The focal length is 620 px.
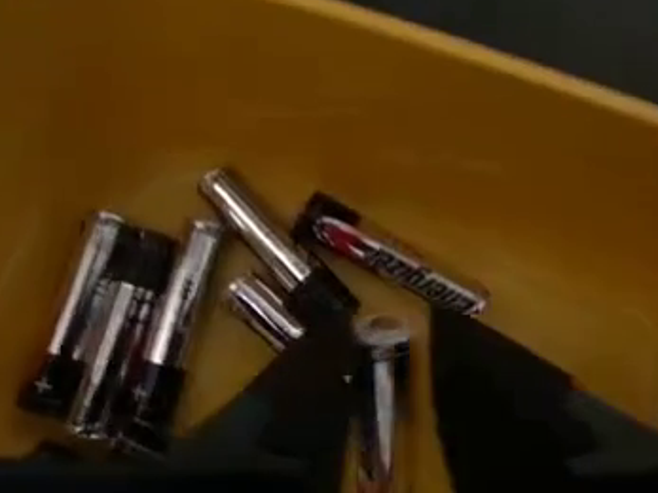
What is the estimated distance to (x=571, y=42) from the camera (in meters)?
0.158

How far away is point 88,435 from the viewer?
0.427 ft

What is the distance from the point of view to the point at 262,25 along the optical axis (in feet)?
0.307

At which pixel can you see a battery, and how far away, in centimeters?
(380, 427), 13.1 centimeters

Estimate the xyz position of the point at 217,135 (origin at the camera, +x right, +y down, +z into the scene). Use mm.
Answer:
(-24, -24, 131)

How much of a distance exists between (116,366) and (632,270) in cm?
11.0

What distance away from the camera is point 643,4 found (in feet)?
0.526

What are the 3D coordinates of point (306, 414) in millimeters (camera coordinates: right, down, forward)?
(-2, 18, 67)

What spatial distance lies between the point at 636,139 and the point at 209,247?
3.43 inches

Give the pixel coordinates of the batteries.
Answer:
[133, 327]

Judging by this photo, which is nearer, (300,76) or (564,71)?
(300,76)

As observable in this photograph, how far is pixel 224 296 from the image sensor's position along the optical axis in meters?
0.141

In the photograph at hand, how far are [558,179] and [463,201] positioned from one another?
0.023 meters

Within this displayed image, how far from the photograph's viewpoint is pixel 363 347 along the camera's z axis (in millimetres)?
132

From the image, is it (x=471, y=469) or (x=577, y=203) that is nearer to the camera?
(x=471, y=469)

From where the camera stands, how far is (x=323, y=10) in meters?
0.087

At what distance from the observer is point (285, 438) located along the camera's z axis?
61 millimetres

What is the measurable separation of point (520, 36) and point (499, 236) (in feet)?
0.192

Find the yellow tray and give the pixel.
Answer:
(622, 217)
